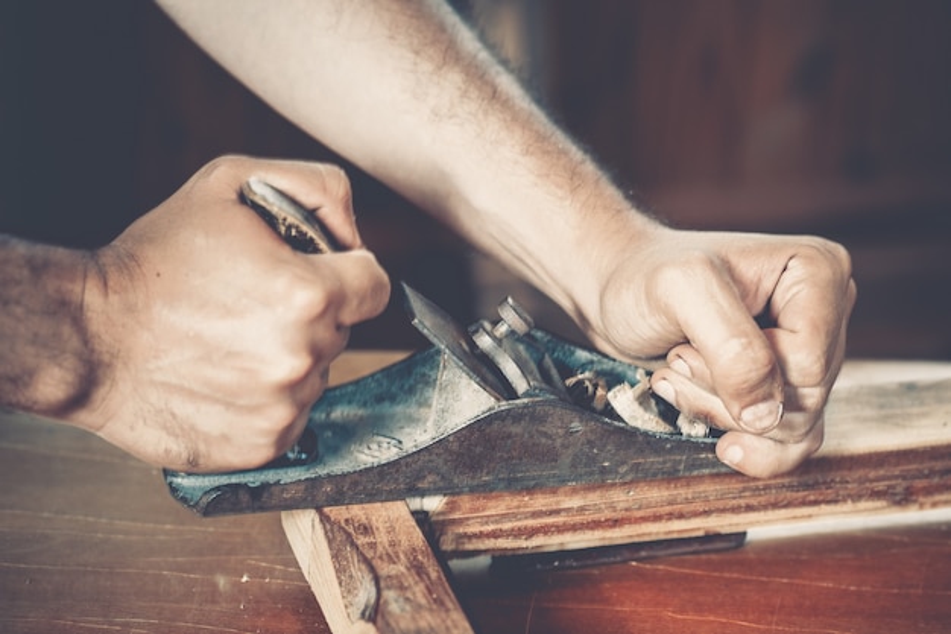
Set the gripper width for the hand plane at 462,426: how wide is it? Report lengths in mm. approx. 67 millimeters
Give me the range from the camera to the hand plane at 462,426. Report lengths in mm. approx. 550 millimeters
